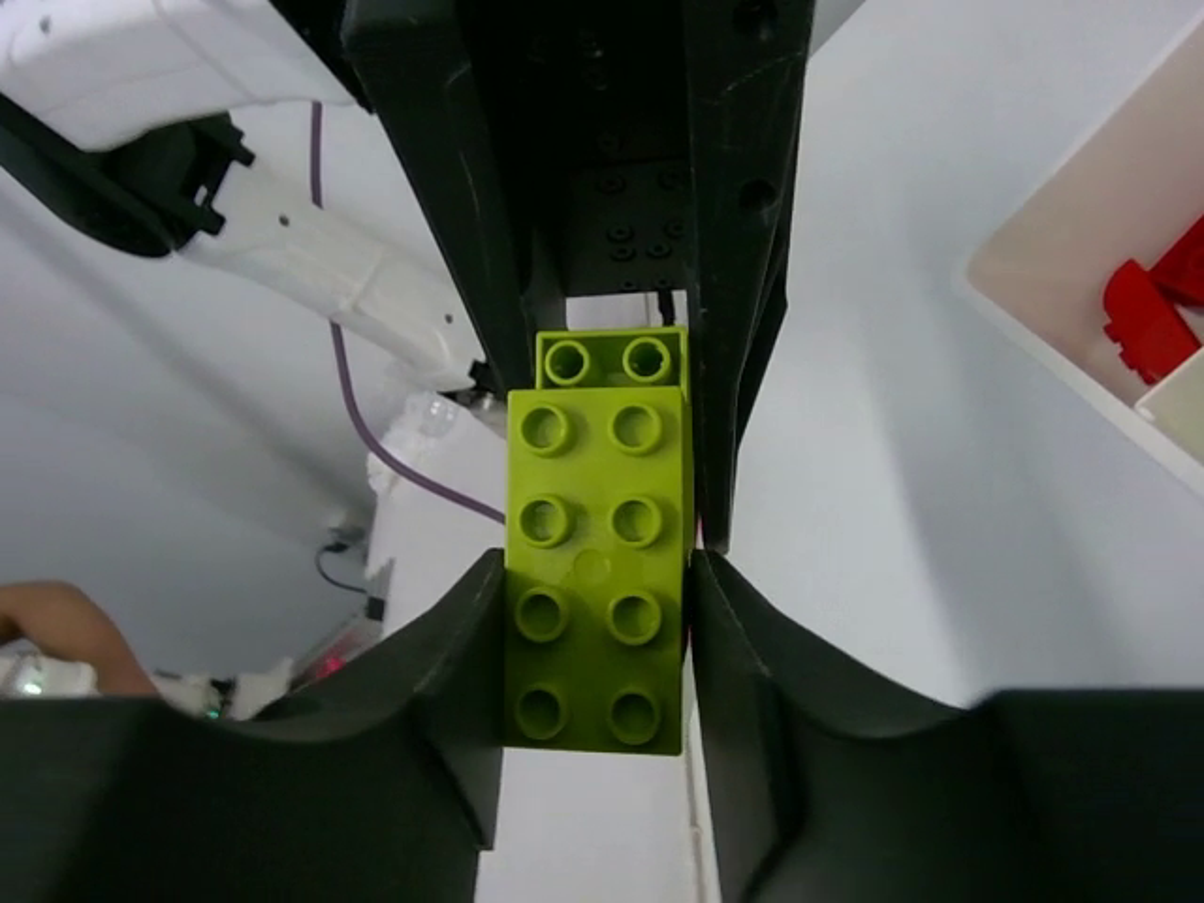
(1) If this photo were flipped upside down, would the small brick at (606, 358) appear below the long eight-stud brick at (597, 563)? Return JSON.
Solution: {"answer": "yes"}
(2) In OpenGL-style texture coordinates with v = 0 at the bottom of the image, which has the smaller v, the long eight-stud brick at (597, 563) or the small brick at (606, 358)? Return JSON.
Solution: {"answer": "the long eight-stud brick"}
